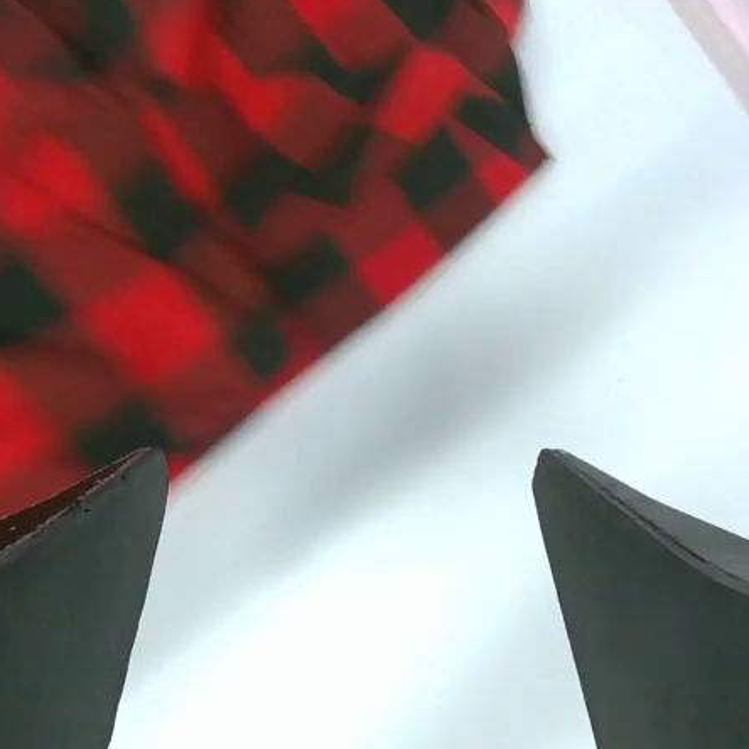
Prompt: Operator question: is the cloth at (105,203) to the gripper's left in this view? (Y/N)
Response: Y

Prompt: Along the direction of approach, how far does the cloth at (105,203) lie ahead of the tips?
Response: Roughly 16.5 cm ahead of the tips.

